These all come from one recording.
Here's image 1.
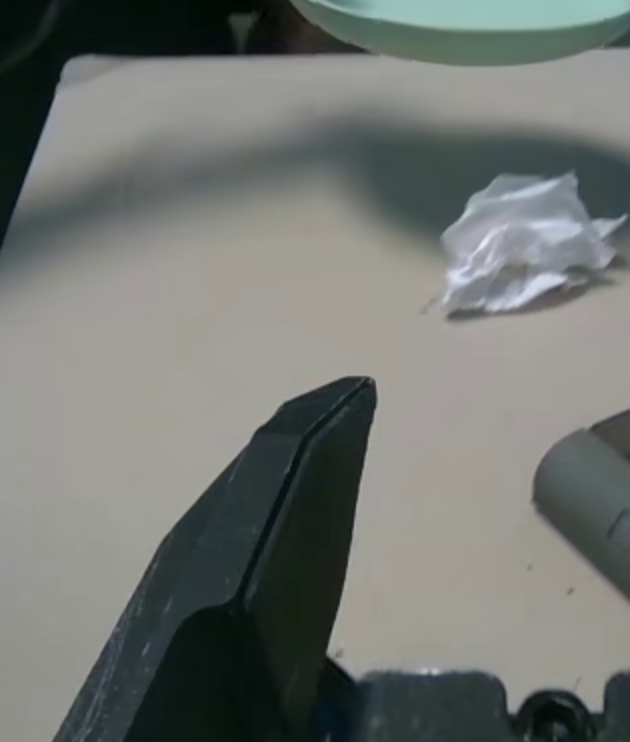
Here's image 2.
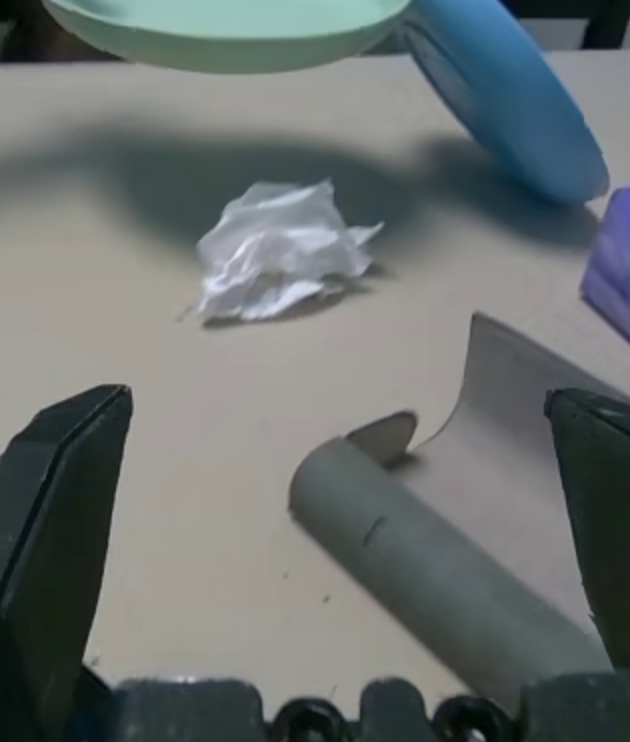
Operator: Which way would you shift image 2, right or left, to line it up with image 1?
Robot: Right.
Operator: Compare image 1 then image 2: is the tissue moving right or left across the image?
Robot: Left.
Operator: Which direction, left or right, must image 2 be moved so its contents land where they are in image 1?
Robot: Right.
